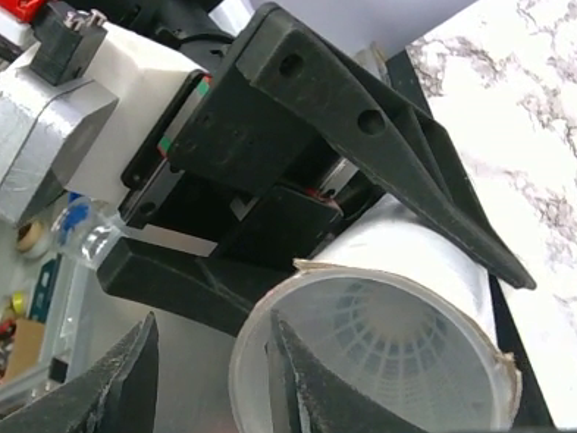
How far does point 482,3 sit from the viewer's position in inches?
25.93

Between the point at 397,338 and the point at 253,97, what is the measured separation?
0.092m

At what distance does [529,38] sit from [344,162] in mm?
418

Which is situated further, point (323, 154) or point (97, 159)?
point (323, 154)

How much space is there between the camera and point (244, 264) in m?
0.242

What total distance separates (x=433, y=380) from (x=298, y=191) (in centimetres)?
9.6

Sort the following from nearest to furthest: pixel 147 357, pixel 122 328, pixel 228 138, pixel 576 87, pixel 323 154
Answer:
pixel 147 357, pixel 228 138, pixel 323 154, pixel 576 87, pixel 122 328

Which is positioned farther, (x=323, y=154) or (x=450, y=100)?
(x=450, y=100)

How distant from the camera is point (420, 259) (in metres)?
0.154

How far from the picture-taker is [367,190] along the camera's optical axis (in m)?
0.271

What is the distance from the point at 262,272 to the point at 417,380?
0.087 meters

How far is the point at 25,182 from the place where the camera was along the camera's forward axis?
5.97 inches

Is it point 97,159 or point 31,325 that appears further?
point 31,325

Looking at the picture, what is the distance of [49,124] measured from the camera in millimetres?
147

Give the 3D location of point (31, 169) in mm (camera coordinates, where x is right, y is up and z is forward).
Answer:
(-69, 13, 151)

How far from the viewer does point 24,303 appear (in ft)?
7.293

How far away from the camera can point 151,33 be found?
0.811ft

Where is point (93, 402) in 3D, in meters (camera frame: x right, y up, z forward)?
(-0.031, -0.030, 0.087)

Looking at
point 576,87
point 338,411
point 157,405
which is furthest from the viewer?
point 157,405

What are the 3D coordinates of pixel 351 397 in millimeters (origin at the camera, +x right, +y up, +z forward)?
(10, -30, 93)

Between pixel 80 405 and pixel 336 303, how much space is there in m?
0.109

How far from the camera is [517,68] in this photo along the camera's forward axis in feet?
1.875

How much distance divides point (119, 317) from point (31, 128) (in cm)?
62.8
